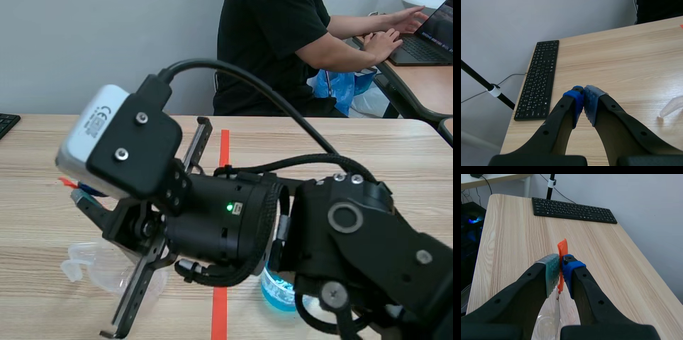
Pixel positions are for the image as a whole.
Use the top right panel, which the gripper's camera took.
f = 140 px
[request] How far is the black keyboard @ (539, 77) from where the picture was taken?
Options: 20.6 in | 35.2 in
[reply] 20.6 in
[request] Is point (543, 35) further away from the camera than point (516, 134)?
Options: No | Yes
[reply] Yes
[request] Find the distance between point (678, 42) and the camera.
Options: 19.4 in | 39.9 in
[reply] 19.4 in
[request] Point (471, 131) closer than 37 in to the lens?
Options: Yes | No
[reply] Yes
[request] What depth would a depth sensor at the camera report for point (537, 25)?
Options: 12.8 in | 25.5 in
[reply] 25.5 in
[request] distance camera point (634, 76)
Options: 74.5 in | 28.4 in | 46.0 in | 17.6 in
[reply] 17.6 in
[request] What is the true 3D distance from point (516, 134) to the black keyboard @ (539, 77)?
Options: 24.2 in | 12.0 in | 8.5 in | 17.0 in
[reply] 8.5 in
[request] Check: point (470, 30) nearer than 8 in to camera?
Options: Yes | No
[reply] No
